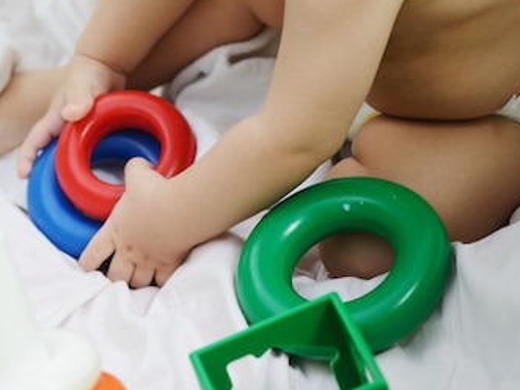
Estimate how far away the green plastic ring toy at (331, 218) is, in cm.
85.6
